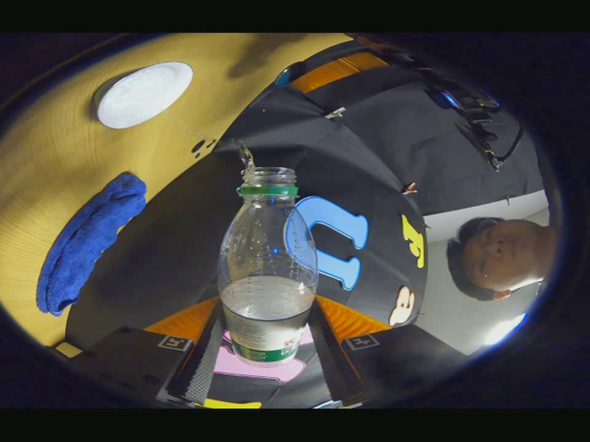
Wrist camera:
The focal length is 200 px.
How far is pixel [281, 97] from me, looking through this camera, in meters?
The camera is separated from pixel [281, 97] by 0.440 m.
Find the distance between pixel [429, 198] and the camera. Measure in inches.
From the viewpoint of this photo, pixel [429, 198] is 27.2 in away.
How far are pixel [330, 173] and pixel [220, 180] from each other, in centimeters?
The actual distance between pixel [330, 173] and pixel [220, 180] is close to 27.9 cm.
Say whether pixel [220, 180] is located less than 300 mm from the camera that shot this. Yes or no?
No.
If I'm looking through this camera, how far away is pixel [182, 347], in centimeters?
Pixel [182, 347] appears at a camera distance of 5.5 cm.
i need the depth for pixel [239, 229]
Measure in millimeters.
In this image, the depth of pixel [239, 229] is roughly 99 mm.
